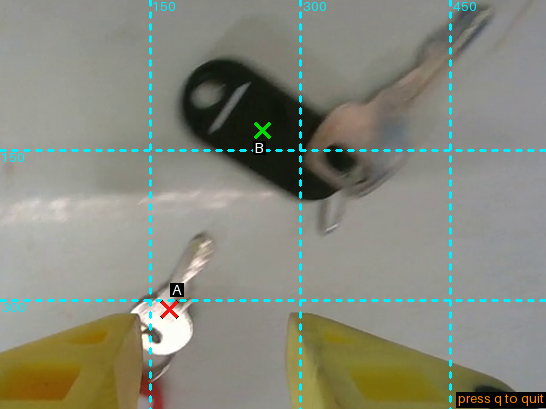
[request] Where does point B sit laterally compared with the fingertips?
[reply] It's 1.1 cm to the right.
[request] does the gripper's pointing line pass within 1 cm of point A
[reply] nope
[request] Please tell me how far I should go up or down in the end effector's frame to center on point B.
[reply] Shift 3.1 cm up to line up.
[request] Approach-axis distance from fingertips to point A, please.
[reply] About 3.3 cm along the axis.
